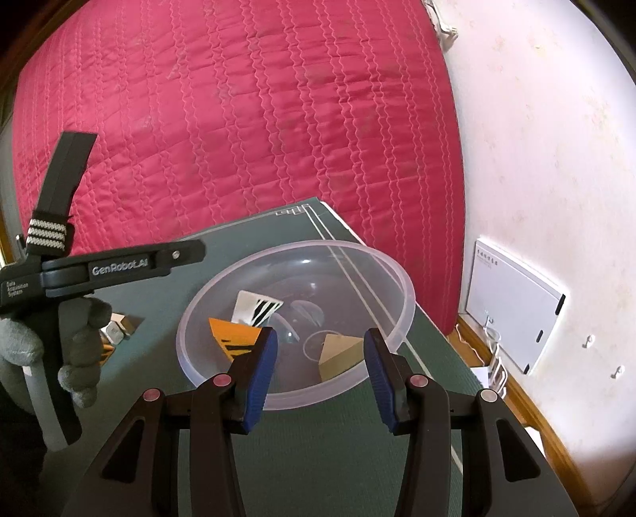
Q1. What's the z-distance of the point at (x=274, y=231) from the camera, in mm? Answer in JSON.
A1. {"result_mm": 483}

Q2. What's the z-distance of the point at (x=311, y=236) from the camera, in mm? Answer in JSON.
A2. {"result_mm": 434}

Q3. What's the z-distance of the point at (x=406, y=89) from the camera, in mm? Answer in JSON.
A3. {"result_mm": 532}

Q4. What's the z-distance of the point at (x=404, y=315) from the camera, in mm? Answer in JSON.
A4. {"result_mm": 177}

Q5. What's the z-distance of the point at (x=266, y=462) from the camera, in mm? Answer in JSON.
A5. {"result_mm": 123}

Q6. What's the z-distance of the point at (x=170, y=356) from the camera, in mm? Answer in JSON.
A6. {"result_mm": 223}

